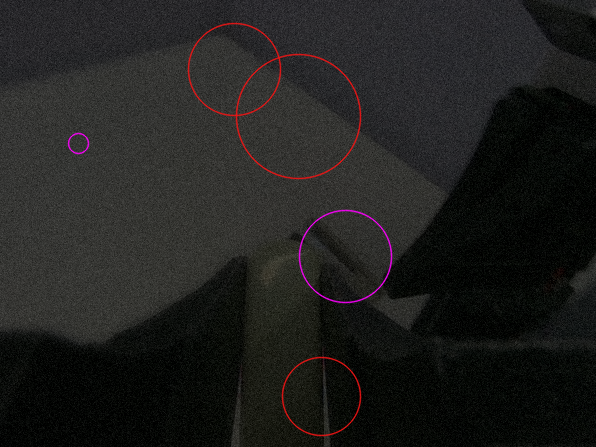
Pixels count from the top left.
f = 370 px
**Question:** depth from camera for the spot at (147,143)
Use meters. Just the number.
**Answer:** 0.573

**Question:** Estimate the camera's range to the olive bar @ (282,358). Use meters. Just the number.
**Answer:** 0.119

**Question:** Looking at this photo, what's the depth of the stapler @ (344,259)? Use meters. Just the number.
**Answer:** 0.506

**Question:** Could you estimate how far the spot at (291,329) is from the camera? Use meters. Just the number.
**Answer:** 0.121

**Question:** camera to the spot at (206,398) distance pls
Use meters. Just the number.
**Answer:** 0.084

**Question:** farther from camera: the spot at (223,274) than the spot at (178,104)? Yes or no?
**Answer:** no

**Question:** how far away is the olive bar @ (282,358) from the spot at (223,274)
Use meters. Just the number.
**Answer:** 0.034

